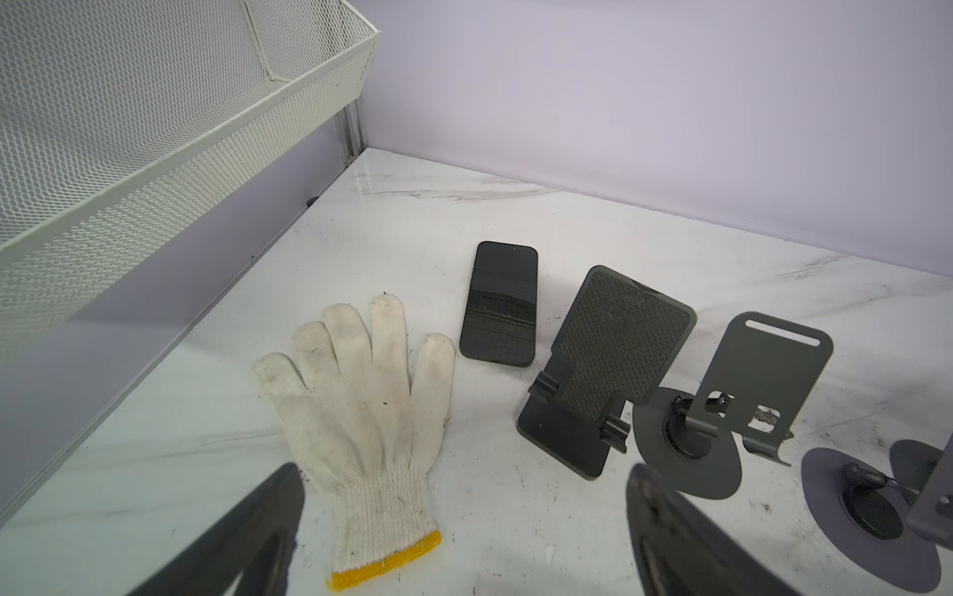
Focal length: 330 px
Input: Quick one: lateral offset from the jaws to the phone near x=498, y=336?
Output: It's 3 centimeters to the right.
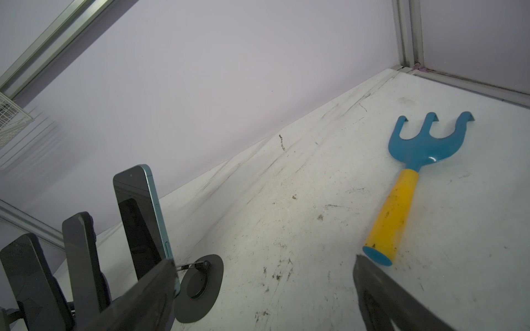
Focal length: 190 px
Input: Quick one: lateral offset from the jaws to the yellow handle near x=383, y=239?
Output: It's 11 centimeters to the right.
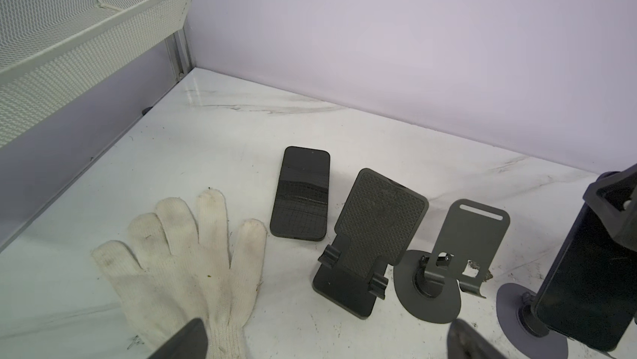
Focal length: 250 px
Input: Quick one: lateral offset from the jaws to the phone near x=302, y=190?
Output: It's 4 centimeters to the left.
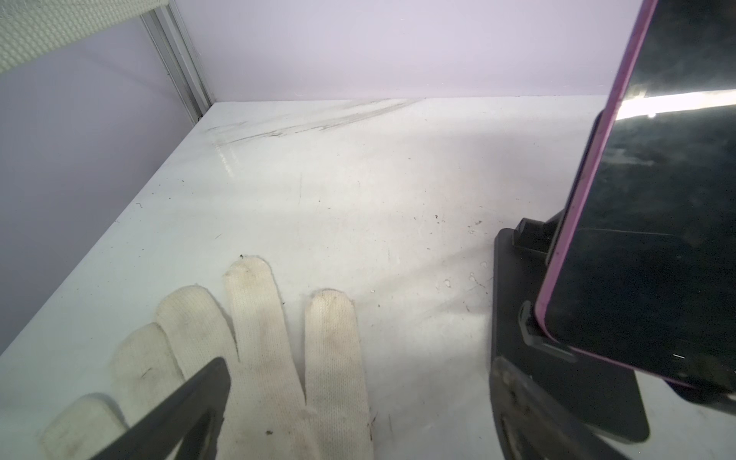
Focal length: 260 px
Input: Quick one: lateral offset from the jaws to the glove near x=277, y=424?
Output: It's 4 centimeters to the left.
